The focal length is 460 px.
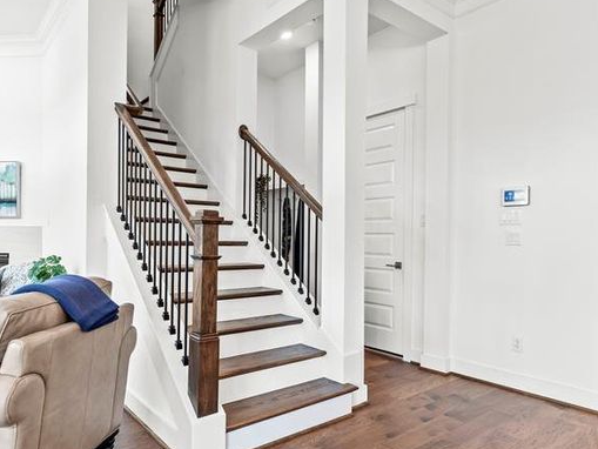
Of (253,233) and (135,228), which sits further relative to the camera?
(253,233)

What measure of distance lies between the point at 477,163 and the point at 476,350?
1460 mm

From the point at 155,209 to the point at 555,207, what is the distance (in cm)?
277

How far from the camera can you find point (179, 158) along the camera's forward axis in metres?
4.68

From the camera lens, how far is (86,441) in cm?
200

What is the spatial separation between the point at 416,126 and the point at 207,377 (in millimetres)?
2820

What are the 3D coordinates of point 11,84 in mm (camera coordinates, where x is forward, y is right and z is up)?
(4972, -3085, 1496)

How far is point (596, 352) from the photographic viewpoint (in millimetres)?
2887

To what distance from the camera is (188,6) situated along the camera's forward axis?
5.03 metres

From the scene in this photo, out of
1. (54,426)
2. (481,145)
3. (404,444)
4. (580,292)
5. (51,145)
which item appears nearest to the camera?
(54,426)

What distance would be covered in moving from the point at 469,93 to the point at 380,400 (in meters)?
2.44

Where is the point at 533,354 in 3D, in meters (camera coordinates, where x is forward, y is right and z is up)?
(3.19, 1.67, -0.92)

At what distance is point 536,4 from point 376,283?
2.55m

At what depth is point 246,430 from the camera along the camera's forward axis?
2321 mm

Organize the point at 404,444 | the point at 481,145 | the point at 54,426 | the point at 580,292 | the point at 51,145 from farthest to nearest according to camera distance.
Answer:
the point at 51,145, the point at 481,145, the point at 580,292, the point at 404,444, the point at 54,426

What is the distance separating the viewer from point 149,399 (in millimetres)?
2652

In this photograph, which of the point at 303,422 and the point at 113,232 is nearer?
the point at 303,422

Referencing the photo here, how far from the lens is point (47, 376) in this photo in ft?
5.51

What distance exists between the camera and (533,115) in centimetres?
324

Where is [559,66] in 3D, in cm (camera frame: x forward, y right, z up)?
(311, 176, 106)

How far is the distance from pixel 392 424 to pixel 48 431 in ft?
6.07

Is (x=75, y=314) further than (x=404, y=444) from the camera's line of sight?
No

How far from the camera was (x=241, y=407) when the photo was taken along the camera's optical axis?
2496 millimetres
